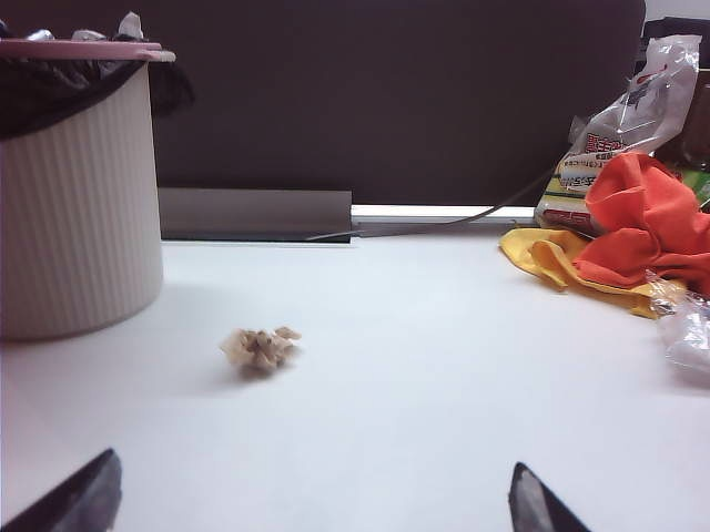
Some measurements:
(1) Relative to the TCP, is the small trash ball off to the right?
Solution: no
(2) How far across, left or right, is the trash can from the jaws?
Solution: left: 24.0 centimetres
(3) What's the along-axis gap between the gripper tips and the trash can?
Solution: 33.0 centimetres
